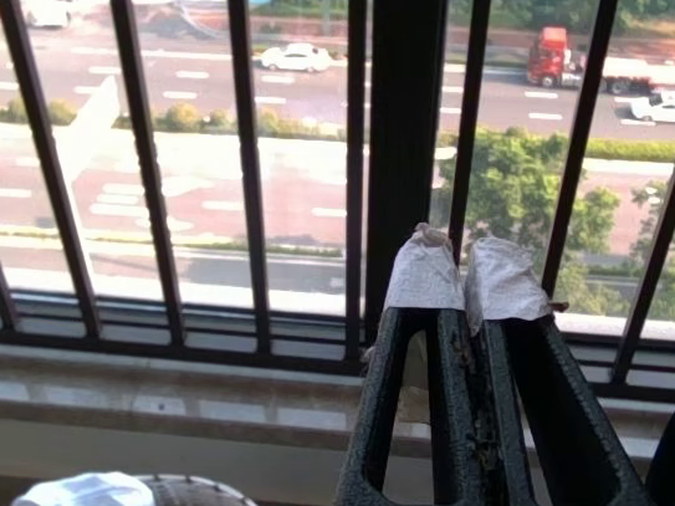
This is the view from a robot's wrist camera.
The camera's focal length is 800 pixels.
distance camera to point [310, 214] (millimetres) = 1067
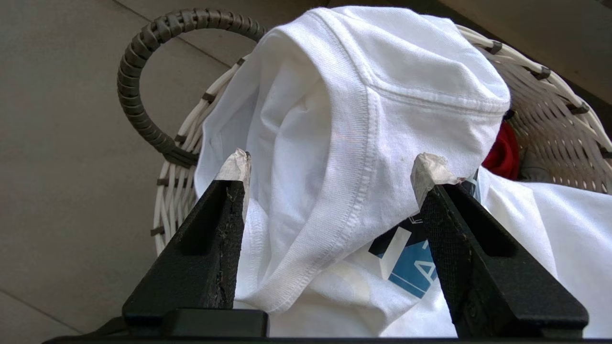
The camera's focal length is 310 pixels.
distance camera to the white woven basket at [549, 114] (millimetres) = 245
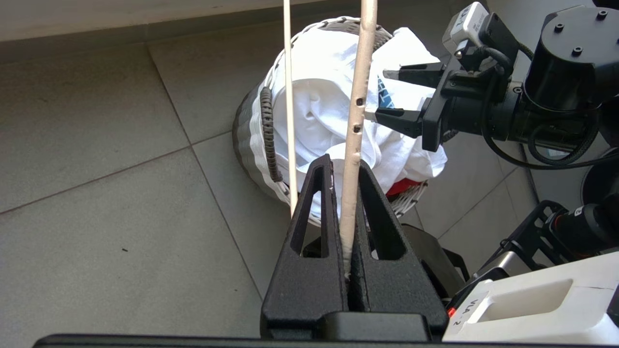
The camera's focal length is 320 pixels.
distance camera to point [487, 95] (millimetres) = 310
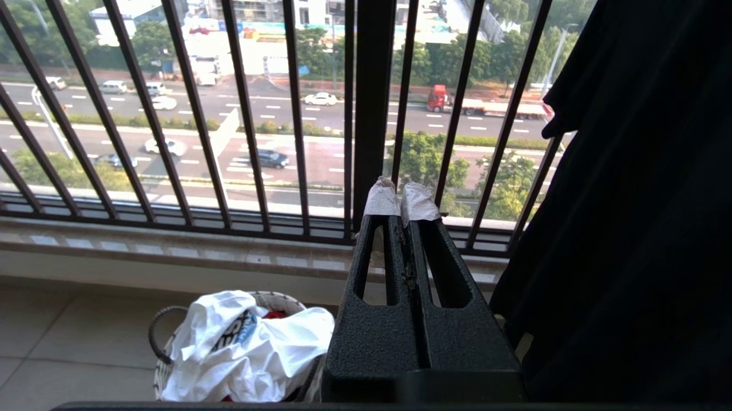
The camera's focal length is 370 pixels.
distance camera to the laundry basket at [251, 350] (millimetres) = 800
